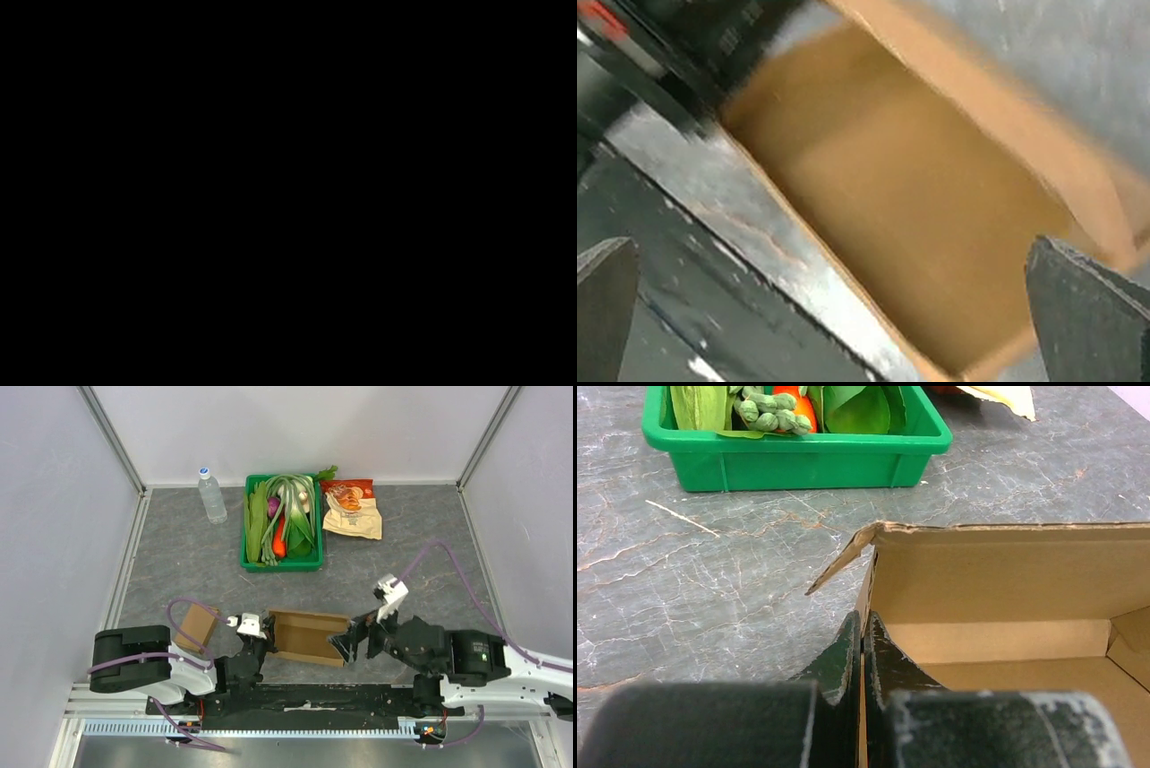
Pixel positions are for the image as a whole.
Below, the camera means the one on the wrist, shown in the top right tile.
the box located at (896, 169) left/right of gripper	Right
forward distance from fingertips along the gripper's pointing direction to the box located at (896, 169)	0.153 m
